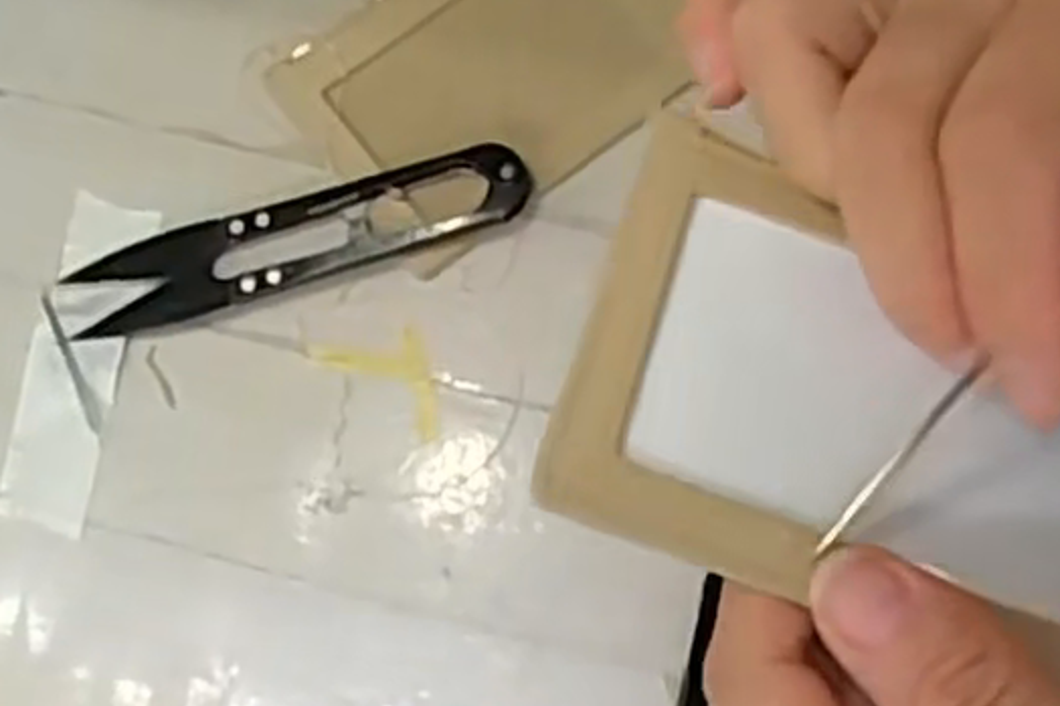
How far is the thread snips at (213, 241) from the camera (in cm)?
35.5
